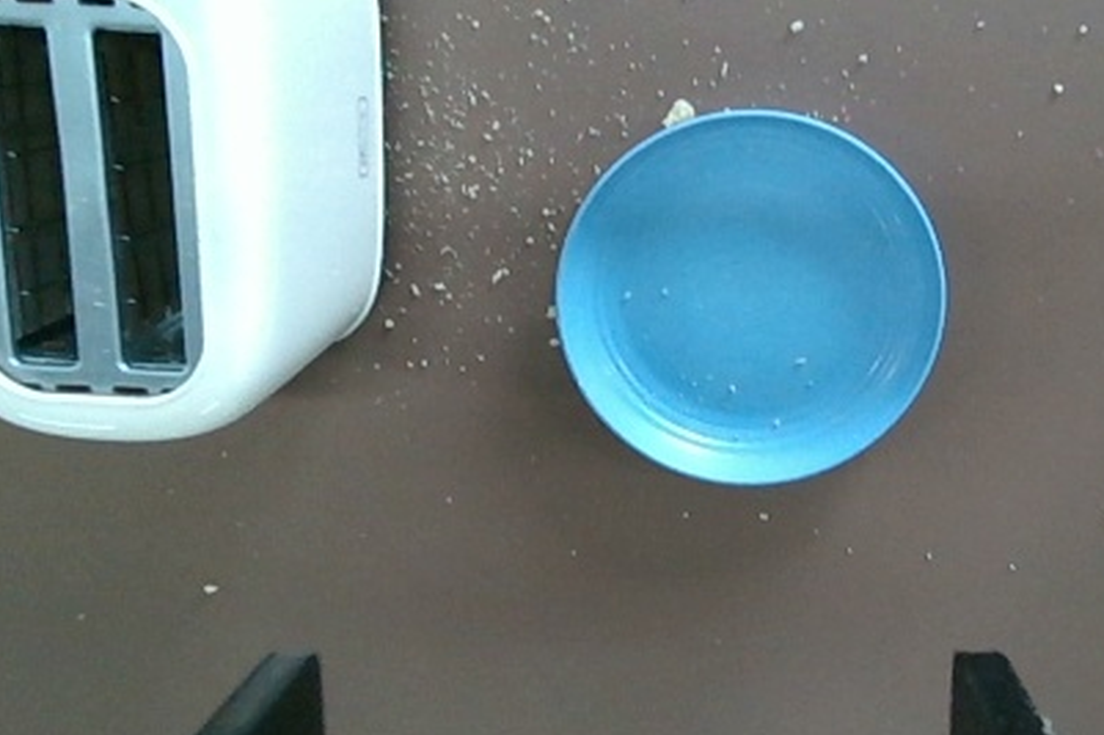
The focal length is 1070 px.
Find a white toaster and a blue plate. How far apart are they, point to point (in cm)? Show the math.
White toaster: at (139, 34), depth ≈ 37.9 cm
Blue plate: at (750, 268), depth ≈ 55.3 cm
Difference in the image plane ≈ 24.0 cm
Depth difference = 55.3 - 37.9 = 17.4 cm
Straight-line distance = √(difference in the image plane² + depth difference²) = √(24.0² + 17.4²) = 29.6 cm
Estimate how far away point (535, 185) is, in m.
0.547
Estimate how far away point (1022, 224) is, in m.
0.553
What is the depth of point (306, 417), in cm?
57.8
